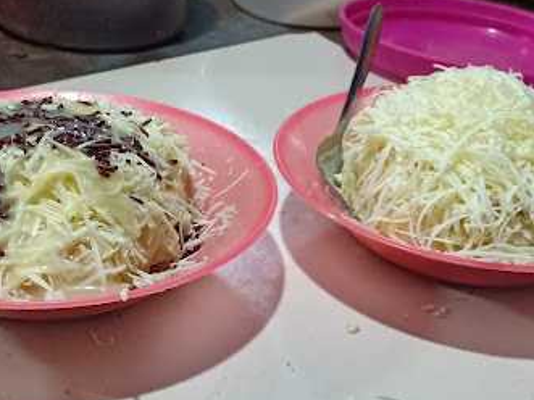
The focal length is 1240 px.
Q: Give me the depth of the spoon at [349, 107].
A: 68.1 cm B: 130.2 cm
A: A
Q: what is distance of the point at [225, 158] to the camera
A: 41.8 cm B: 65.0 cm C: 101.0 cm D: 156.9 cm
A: B
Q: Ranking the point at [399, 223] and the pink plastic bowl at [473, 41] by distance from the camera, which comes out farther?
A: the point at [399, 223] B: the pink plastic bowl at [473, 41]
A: B
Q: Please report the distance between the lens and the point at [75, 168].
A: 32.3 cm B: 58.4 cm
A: B
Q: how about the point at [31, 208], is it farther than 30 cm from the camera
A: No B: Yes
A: B
